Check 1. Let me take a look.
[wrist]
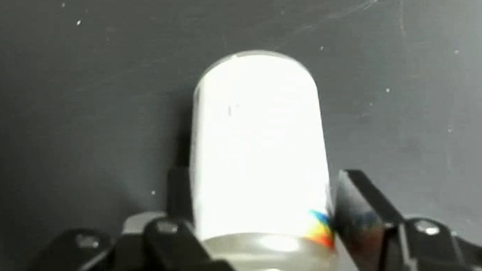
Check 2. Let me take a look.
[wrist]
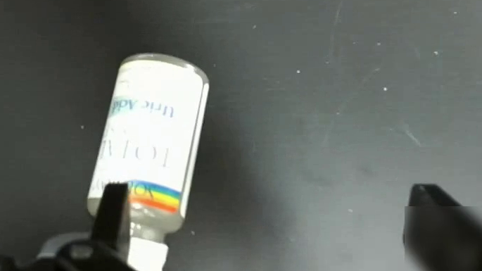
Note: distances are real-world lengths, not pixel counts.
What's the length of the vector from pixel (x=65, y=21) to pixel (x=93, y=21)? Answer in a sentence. My estimate is 1.7 cm.
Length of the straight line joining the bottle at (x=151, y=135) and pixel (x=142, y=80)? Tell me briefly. Around 3.0 cm.
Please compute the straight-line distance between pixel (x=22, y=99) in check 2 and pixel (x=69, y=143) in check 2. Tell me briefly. ~3.8 cm
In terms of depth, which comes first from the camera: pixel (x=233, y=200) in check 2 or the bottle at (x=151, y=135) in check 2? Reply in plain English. The bottle at (x=151, y=135) in check 2, by the look of it.
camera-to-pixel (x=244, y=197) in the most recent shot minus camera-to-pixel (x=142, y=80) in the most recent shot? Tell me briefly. Estimated 4.5 cm.
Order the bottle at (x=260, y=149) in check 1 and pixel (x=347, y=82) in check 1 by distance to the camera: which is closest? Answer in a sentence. The bottle at (x=260, y=149) in check 1 is nearer the lens.
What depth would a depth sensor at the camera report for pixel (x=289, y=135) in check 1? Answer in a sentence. The camera is 17.0 cm from pixel (x=289, y=135) in check 1.
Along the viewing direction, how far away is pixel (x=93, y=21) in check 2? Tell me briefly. 30.6 cm, roughly.
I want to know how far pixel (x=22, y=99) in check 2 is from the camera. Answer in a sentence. It's 28.4 cm away.
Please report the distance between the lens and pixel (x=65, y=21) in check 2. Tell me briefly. Roughly 30.2 cm.
